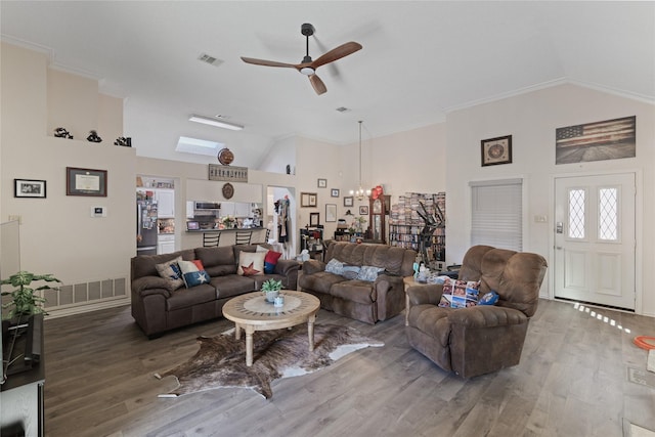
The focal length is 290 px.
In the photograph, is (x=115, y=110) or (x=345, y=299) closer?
(x=345, y=299)

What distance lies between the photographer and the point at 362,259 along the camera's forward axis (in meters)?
4.66

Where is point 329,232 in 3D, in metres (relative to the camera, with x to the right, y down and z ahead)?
(0.05, 0.44, 8.67)

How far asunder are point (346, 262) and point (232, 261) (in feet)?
6.31

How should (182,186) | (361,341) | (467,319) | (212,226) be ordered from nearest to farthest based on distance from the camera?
(467,319), (361,341), (182,186), (212,226)

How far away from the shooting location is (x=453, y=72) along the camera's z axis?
4473 mm

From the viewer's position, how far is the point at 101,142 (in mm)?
4594

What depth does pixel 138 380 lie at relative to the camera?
8.42 ft

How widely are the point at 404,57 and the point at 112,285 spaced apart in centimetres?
574

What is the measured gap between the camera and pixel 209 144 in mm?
8719

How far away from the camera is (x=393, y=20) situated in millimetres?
3264

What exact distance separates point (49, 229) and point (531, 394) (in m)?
6.13

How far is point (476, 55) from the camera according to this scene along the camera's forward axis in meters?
3.99

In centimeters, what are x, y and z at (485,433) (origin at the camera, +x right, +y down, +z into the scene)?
(108, 147, 195)

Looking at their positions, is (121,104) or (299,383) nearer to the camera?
(299,383)

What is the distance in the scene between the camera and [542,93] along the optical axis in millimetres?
4855

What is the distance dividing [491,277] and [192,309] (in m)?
3.61

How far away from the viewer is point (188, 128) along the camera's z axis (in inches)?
295

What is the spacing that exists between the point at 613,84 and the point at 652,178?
1.44 meters

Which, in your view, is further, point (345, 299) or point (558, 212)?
point (558, 212)

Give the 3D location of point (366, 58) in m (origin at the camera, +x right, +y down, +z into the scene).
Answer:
(0.57, -2.29, 4.10)

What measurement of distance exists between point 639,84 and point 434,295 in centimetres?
393

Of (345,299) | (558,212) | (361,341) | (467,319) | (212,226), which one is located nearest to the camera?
(467,319)
